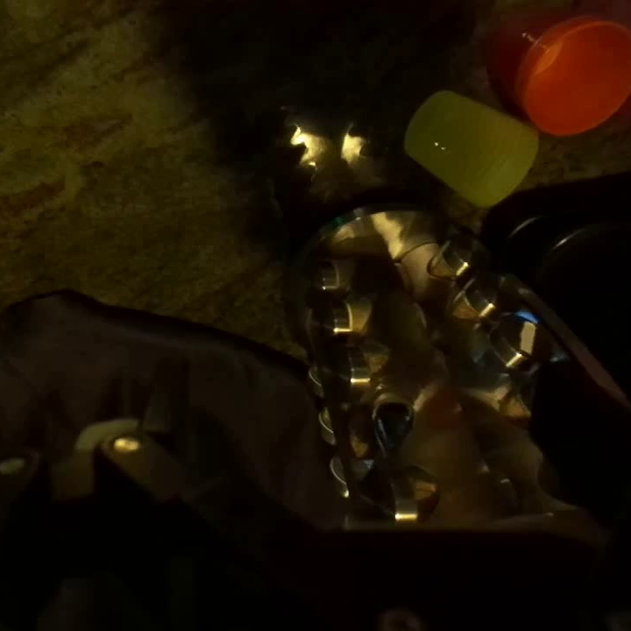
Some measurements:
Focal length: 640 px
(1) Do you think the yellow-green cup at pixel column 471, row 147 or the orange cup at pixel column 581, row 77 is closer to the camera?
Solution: the orange cup
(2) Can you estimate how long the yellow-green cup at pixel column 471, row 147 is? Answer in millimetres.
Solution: around 102 mm
